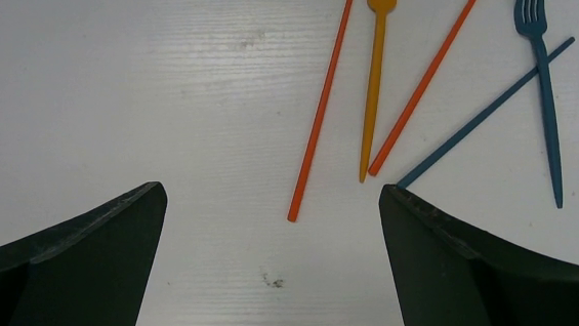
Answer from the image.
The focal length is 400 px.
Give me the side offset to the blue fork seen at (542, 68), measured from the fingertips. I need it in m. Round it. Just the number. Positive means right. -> 0.20
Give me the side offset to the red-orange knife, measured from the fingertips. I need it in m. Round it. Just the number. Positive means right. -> 0.11
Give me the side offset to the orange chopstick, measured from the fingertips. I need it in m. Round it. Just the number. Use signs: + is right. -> 0.03
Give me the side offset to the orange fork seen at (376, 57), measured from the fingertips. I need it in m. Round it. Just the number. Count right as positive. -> 0.07
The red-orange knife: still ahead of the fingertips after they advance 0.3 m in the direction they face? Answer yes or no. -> No
